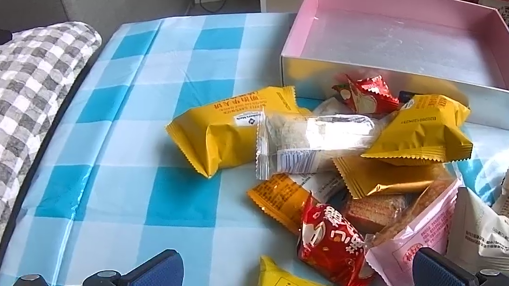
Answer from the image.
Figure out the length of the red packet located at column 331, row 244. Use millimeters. 57 mm.
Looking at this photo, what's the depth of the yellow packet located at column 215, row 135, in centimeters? 25.2 cm.
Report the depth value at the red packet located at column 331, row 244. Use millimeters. 214 mm.
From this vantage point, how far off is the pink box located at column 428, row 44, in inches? 15.5 in.
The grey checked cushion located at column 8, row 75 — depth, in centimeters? 26.4 cm.
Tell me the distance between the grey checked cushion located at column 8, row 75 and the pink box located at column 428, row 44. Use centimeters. 48.0 cm.
